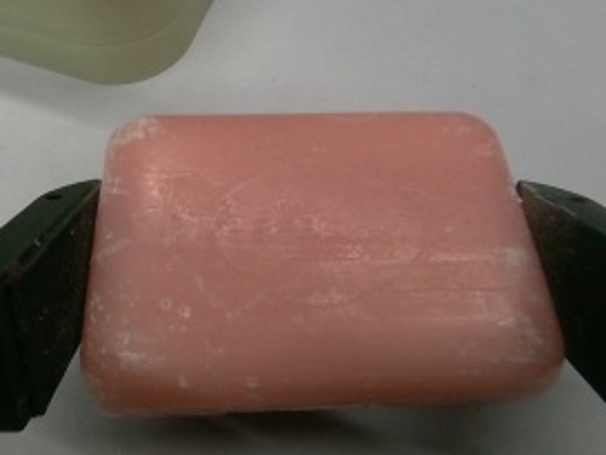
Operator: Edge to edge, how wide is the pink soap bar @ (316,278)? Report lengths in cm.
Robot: 4.6 cm
